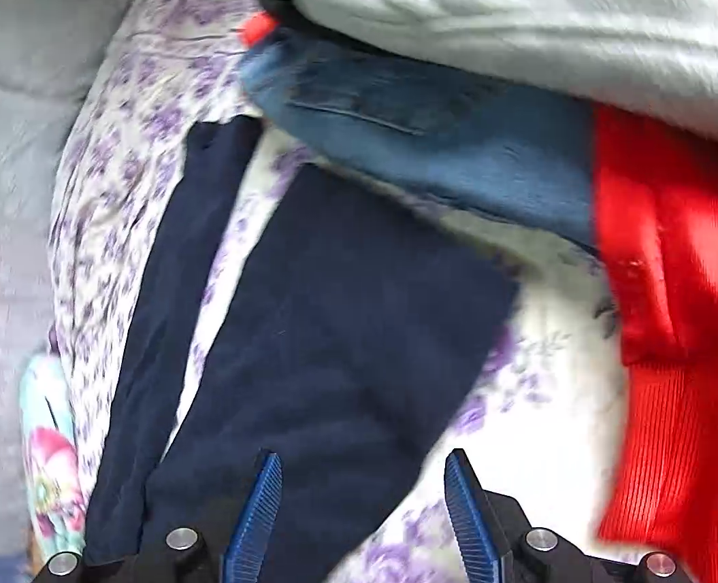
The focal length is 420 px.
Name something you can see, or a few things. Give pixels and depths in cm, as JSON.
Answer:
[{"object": "dark blue pants", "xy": [307, 332], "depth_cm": 21.6}]

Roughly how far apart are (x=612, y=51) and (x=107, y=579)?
0.529 ft

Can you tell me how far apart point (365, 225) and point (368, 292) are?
3.5 cm

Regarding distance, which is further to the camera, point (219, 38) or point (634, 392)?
point (219, 38)

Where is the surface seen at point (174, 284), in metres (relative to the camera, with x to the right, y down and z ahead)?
(-0.168, -0.010, 0.358)

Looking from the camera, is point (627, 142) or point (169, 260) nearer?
point (627, 142)

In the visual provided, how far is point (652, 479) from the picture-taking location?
0.293 feet

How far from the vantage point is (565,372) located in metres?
0.120

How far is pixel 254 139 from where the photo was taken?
0.322m

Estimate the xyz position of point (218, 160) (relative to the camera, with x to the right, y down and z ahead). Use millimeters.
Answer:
(-117, -114, 329)

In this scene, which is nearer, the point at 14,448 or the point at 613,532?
the point at 613,532

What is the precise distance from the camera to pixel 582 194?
10.6 cm

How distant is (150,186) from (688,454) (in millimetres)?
684

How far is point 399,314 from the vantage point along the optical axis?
0.178 metres

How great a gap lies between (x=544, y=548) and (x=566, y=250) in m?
0.100

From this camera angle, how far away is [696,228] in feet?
0.247

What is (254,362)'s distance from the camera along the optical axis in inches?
9.67

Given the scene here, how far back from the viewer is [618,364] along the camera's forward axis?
0.110 metres
